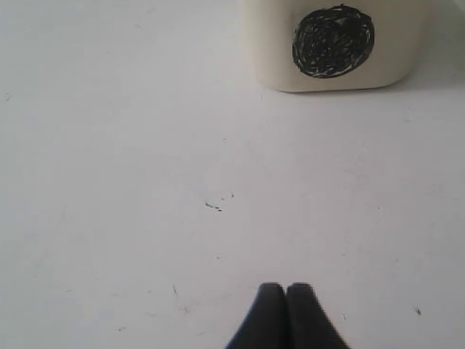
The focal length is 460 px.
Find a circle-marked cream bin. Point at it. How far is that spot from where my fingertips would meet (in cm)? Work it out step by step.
Where the fingertips would meet: at (285, 316), depth ≈ 12.0 cm
Circle-marked cream bin: at (346, 39), depth ≈ 38.3 cm
Forward = object depth − fingertip depth = 38.3 − 12.0 = 26.3 cm
Right of the fingertips ≈ 5.4 cm
Down from the fingertips ≈ -15.8 cm
Total distance = √(forward² + right² + down²) = √(26.3² + 5.4² + (-15.8)²) = 31.2 cm
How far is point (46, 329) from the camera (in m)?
0.257
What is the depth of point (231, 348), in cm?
8.5
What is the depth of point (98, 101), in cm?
43.3
